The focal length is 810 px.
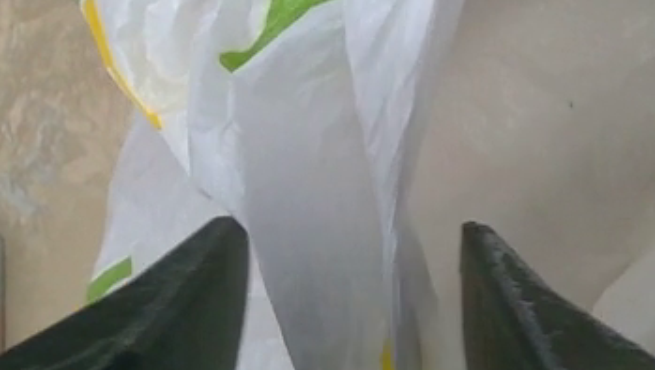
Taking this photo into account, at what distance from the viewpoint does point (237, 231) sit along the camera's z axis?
0.449 feet

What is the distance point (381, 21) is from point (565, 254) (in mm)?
203

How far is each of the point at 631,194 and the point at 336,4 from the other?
0.201m

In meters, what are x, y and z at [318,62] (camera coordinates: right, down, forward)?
(-0.001, -0.019, 0.125)

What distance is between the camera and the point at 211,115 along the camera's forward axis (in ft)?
0.432

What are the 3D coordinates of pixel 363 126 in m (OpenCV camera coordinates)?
(0.006, -0.009, 0.126)

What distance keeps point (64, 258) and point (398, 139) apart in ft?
0.922

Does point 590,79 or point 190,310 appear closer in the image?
point 190,310

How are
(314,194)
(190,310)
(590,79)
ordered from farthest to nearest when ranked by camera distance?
(590,79), (314,194), (190,310)

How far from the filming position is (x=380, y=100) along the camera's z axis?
12.3cm

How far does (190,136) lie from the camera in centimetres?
13.6

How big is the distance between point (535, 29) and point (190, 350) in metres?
0.220

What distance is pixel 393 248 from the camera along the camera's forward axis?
13.1 cm

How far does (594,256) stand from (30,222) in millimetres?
245

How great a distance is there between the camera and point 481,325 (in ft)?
0.379

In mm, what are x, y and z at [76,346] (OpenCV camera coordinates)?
(-27, 17, 90)

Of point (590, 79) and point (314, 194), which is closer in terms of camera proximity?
point (314, 194)

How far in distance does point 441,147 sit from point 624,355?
0.737ft

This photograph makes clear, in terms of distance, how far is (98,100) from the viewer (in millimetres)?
356

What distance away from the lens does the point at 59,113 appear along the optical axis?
1.190 ft

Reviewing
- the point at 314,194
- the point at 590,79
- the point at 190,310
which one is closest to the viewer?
the point at 190,310

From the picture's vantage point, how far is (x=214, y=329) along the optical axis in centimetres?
12.2
